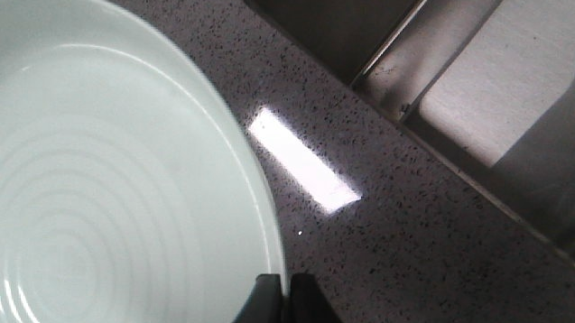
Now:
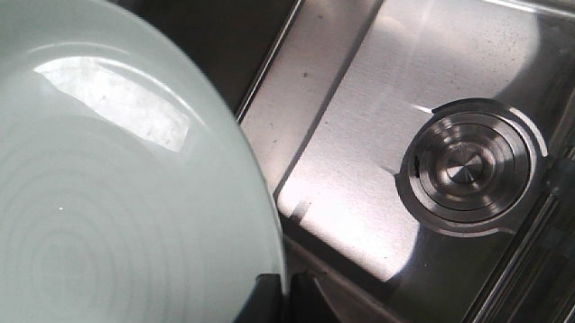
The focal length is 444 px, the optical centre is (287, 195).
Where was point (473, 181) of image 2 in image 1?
out of view
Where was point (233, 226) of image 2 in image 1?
moved
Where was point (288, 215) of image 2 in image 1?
[460, 143]
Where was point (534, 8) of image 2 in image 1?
out of view
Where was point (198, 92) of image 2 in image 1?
moved
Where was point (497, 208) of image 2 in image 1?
out of view
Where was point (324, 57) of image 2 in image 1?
out of view
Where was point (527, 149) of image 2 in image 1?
out of view
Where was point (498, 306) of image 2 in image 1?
out of view
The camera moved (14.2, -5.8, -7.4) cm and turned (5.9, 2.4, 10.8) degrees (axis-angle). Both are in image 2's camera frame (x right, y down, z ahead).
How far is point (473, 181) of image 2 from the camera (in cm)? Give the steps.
In image 1: out of view, so can't triangulate
Depth ≈ 43.3 cm
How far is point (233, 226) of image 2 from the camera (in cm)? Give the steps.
In image 1: it moved, so can't triangulate
Depth ≈ 14.4 cm
